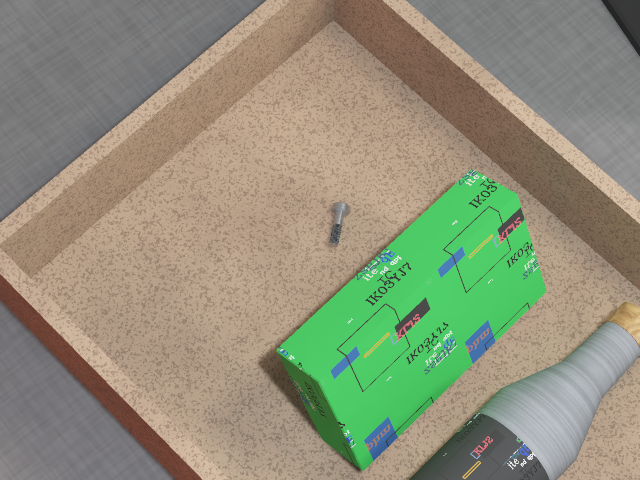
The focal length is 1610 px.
Q1. does the spot at [100, 95] sit closer to the lens than the box located at [415, 318] does
1. No
2. Yes
A1. 1

Q2. how far the spot at [598, 237] from the bolt located at [338, 221]
1. 79 mm
2. 163 mm
3. 334 mm
4. 39 mm
A2. 2

Q3. Say the depth of the bolt located at [338, 221].
1. 1016 mm
2. 4976 mm
3. 2930 mm
4. 1726 mm
A3. 1

Q4. Straight-line distance, the box located at [415, 318] to the spot at [525, 168]?
1. 334 mm
2. 155 mm
A4. 2

Q5. What is the distance between the camera and the spot at [374, 166]?
1. 2044 mm
2. 1041 mm
A5. 2

Q6. The spot at [81, 231]: less than 2500 mm from camera?
1. Yes
2. No
A6. 1

